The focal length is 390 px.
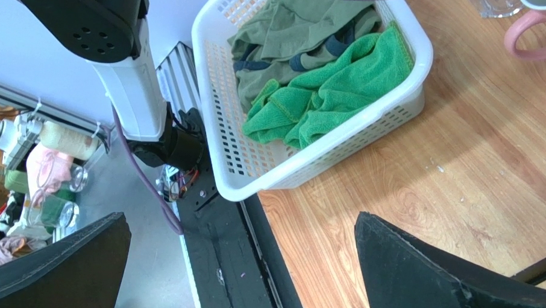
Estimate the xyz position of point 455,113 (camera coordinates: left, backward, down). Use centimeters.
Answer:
(-18.6, -41.6, -4.0)

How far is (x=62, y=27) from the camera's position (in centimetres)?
30.3

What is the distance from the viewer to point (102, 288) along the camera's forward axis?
11.6cm

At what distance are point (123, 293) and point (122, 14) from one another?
0.55 metres

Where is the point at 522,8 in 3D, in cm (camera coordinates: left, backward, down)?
(-24.5, -40.9, -14.2)

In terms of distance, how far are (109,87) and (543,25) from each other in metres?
0.44

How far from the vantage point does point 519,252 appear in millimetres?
340

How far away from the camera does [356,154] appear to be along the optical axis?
1.553 feet

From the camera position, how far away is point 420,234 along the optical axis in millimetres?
396

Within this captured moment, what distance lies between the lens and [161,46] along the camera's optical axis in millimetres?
848

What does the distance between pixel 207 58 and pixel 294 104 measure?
0.18 m

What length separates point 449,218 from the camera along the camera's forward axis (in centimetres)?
38.4

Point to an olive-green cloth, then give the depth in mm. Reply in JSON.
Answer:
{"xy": [286, 23], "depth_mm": 547}

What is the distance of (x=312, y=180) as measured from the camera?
50.3cm

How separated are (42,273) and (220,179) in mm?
372

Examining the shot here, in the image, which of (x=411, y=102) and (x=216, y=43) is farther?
(x=216, y=43)

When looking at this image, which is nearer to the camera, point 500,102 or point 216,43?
point 500,102

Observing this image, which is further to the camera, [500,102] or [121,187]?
[121,187]
